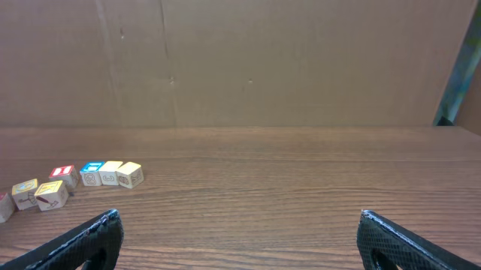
Input: how far is the wooden block near [24, 190] in front of gripper along the direction its pointing
Give it in centimetres.
Output: About 21.7 cm
Input: how far is the pale block near [129, 173] in front of gripper along the direction its pointing
Give it in centimetres.
Output: About 26.0 cm
Input: Looking at the gripper, is the wooden block near [24, 190] off to its left or its right?
Output: Left
